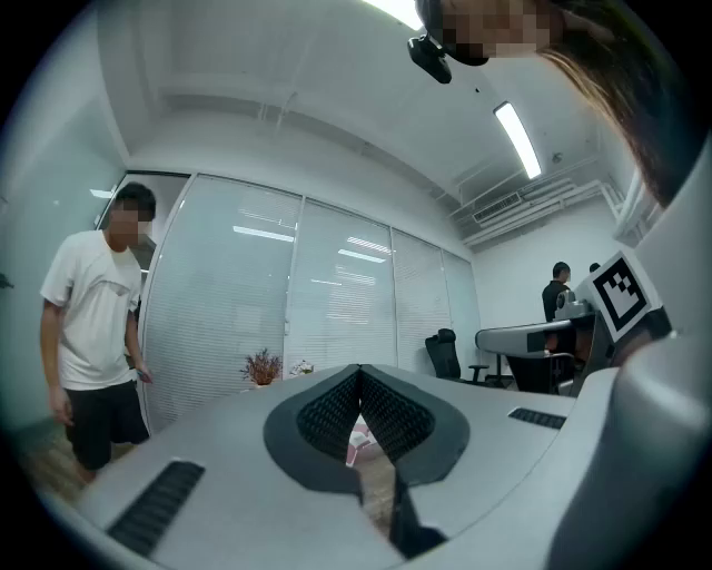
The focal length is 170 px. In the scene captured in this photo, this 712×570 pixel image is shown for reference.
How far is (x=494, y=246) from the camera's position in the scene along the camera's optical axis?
9.387ft

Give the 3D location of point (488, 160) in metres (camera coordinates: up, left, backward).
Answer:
(2.018, -2.144, -1.948)

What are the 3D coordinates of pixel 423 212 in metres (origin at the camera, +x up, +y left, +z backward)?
(1.202, -1.092, -2.564)

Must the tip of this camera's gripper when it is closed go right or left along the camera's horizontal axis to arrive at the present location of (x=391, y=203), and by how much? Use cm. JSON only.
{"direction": "right", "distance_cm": 45.3}

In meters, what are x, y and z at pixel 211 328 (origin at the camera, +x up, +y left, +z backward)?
(-0.302, 0.979, -0.901)

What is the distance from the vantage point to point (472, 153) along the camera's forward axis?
1920 mm

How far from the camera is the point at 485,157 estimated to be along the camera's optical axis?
1927mm

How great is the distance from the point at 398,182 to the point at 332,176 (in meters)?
1.244

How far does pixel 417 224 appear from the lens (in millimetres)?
2360

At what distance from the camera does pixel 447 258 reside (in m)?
2.587

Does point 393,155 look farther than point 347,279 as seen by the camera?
Yes

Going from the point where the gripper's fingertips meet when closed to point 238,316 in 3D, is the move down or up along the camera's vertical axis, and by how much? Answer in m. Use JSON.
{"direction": "down", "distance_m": 0.173}

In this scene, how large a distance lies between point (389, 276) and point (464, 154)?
7.729 feet

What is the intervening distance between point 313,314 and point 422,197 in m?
2.713

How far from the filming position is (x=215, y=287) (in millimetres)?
966

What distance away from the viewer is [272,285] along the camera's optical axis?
1182 mm

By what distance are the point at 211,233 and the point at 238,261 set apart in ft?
1.051

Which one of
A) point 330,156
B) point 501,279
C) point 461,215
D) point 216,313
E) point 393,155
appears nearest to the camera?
point 216,313

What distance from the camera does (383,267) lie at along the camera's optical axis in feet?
5.844

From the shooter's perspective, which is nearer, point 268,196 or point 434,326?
point 268,196

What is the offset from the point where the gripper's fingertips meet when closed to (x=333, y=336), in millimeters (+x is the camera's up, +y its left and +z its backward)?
(-376, 207, -1214)

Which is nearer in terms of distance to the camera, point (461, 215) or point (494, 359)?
point (494, 359)

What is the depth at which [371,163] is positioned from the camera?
2197mm

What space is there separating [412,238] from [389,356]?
1.535 m

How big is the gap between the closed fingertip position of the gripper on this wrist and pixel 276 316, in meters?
1.219

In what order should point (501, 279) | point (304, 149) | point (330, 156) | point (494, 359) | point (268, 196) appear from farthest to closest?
point (501, 279) > point (494, 359) > point (330, 156) > point (304, 149) > point (268, 196)

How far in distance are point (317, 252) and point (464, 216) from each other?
11.167 ft
